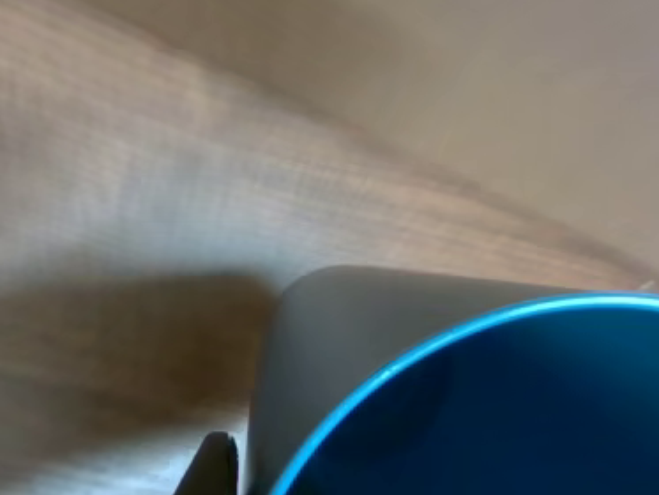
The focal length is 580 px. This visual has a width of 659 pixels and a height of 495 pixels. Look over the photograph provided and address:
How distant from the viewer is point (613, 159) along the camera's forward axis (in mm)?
419

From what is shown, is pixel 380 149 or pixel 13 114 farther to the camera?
pixel 380 149

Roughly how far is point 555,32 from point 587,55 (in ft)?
0.10

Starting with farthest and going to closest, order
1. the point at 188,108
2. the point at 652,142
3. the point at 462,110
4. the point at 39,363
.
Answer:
the point at 652,142 > the point at 462,110 > the point at 188,108 > the point at 39,363

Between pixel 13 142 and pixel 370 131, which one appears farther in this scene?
pixel 370 131

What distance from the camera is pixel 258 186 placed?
29.0 centimetres

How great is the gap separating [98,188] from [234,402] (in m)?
0.12

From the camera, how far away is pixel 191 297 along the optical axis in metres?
0.27

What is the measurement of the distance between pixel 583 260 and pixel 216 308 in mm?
253

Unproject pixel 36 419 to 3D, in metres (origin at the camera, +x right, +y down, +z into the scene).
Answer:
(-0.123, 0.072, 0.225)

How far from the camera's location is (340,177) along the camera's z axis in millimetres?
315

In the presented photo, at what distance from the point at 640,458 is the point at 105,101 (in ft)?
0.80

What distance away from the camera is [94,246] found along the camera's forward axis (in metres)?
0.25

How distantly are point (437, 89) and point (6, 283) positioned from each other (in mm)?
259

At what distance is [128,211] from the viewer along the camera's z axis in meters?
0.26

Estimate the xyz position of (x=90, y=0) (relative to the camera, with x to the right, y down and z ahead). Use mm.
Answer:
(-113, -117, 260)

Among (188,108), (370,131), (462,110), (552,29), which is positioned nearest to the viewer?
(188,108)

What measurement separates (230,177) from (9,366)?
0.13 metres

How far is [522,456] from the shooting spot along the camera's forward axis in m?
0.14

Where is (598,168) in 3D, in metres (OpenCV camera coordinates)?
(0.178, -0.053, 0.410)

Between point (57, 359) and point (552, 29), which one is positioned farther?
point (552, 29)

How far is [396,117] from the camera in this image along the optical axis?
335 millimetres

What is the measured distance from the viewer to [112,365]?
243mm
